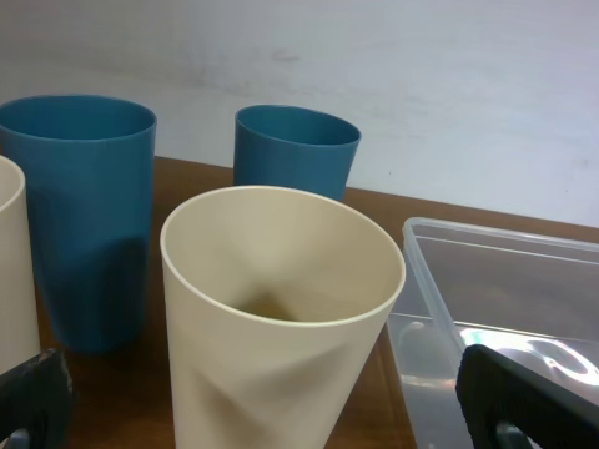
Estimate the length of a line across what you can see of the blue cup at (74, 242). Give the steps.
Actual span: about 17.9 cm
Endpoints: (74, 95), (74, 349)
Span in pixels = 349 - 95 = 254 px
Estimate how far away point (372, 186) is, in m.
0.628
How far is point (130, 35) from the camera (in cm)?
54.7
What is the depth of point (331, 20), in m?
0.517
